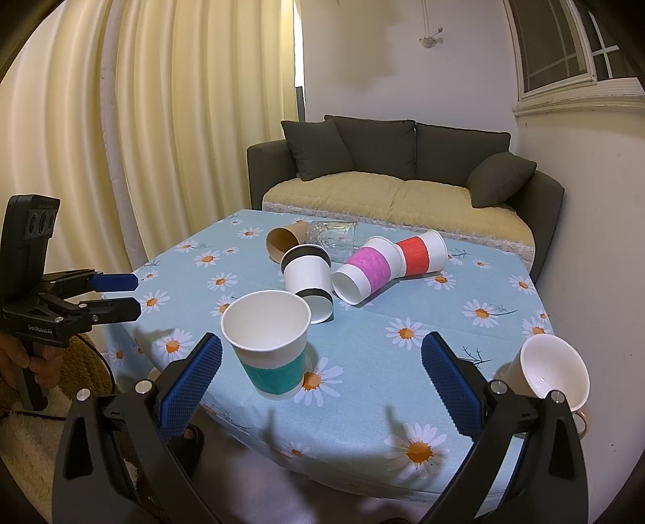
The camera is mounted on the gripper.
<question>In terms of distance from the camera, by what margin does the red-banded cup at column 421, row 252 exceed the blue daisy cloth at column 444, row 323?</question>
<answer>~64 mm</answer>
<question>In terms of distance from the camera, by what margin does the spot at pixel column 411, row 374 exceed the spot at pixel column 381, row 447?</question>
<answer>~66 mm</answer>
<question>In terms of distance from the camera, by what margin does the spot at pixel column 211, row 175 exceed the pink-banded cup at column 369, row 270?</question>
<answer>~727 mm</answer>
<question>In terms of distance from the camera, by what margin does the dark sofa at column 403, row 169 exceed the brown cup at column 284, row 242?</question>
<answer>~742 mm</answer>
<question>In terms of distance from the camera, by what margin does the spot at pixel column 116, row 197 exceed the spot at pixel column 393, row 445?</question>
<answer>~460 mm</answer>
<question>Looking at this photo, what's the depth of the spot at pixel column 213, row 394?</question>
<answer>~227 mm</answer>
